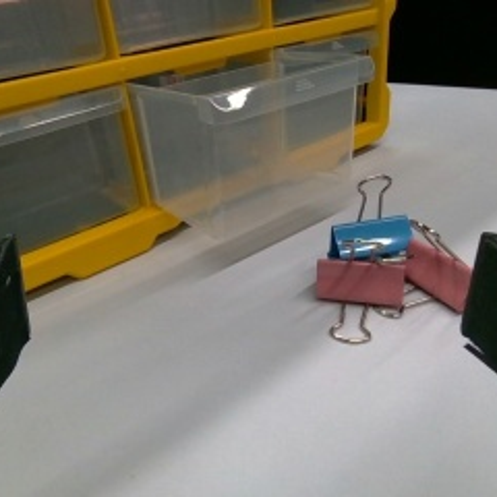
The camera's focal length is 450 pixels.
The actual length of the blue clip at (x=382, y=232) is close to 42 mm.
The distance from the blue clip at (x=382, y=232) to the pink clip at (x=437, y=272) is 35 mm.
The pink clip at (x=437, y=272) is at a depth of 219 mm.
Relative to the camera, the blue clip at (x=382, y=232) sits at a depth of 239 mm.
